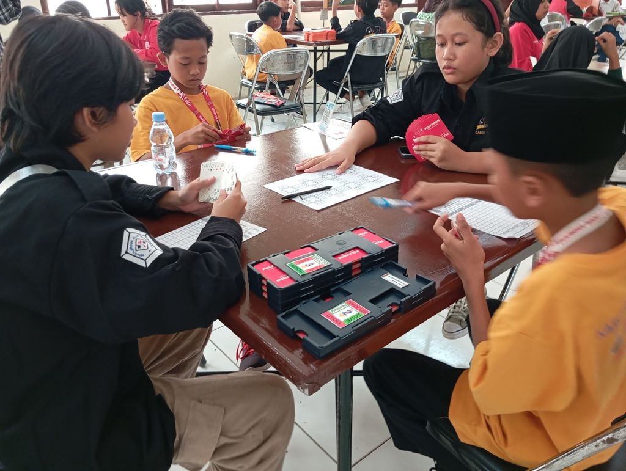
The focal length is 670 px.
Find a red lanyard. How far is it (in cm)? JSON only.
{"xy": [574, 233], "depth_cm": 106.9}
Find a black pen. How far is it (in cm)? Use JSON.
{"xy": [305, 192], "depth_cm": 153.6}
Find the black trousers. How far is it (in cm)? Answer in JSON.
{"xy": [414, 397], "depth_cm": 128.5}
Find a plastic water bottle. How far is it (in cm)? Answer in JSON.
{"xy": [162, 145], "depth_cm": 183.6}
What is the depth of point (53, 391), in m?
1.115
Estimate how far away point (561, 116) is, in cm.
102.2
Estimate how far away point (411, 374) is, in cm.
131.7
